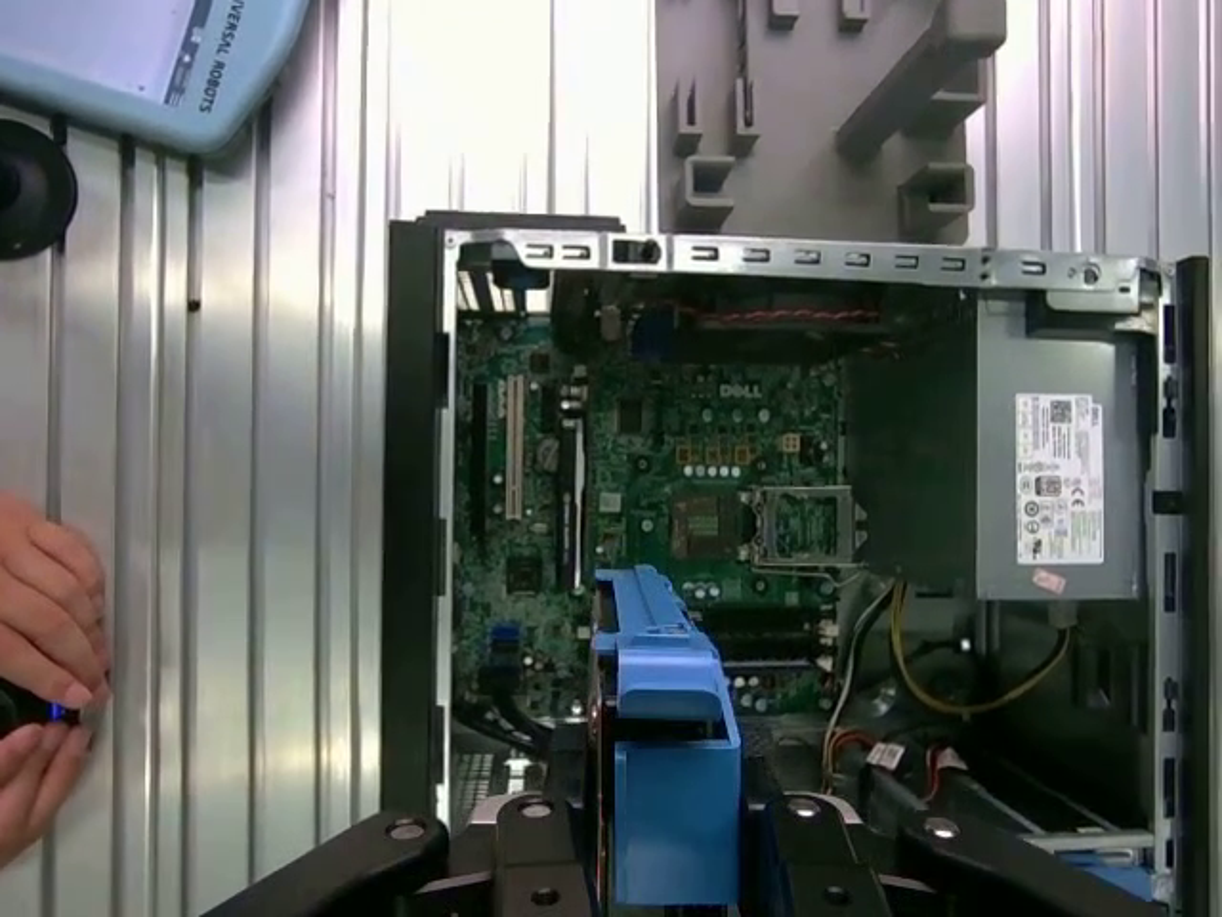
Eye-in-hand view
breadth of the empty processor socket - 0.058 meters
